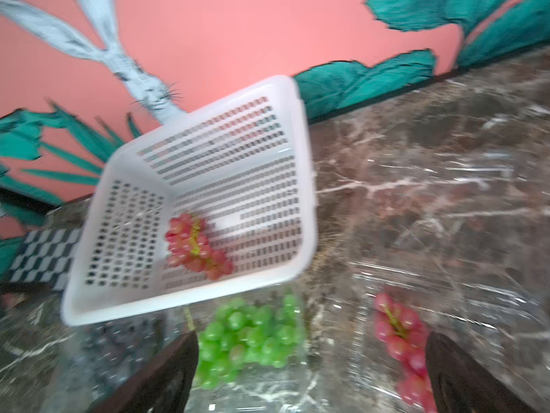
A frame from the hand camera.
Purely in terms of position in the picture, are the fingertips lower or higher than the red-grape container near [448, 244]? lower
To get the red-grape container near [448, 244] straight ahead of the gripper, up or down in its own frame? down
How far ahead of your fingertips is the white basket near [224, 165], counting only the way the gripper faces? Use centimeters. roughly 34.1 cm
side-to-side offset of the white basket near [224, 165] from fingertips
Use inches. 6.1 in left
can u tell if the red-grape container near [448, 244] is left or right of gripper right
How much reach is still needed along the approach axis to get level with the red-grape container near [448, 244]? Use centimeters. roughly 16.4 cm
